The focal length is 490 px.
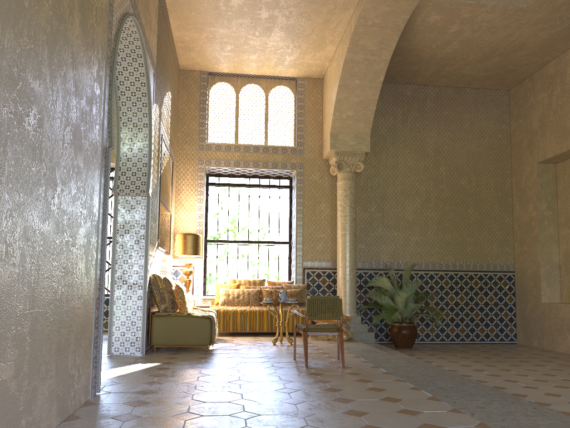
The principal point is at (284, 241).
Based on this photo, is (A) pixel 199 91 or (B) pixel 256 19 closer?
(B) pixel 256 19

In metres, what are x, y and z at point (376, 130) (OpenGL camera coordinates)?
(2.92, 3.57, -15.79)

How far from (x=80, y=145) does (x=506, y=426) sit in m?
5.23

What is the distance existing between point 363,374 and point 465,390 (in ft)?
5.30

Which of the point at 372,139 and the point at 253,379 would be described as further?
the point at 372,139

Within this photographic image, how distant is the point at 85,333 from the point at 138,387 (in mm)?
1370

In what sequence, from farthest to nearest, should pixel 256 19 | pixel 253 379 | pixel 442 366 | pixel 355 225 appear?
pixel 355 225, pixel 256 19, pixel 442 366, pixel 253 379

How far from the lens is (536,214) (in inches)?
586

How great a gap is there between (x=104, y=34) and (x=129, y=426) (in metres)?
4.60

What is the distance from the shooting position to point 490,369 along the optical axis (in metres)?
10.7

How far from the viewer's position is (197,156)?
15032mm

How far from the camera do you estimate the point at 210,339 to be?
1008 centimetres

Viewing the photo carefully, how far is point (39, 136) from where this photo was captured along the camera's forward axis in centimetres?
408

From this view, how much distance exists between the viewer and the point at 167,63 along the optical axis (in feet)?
40.2

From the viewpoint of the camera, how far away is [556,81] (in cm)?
1408

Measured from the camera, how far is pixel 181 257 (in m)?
14.7

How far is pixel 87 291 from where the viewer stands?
18.4 feet

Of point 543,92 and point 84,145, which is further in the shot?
point 543,92

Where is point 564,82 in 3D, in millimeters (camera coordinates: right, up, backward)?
(7801, 4433, -13773)

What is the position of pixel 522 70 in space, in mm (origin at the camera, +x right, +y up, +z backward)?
(7210, 5189, -14968)

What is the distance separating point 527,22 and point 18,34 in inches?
490

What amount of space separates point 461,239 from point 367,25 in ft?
24.4

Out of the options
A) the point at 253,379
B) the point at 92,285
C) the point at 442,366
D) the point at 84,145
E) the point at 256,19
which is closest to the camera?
the point at 84,145
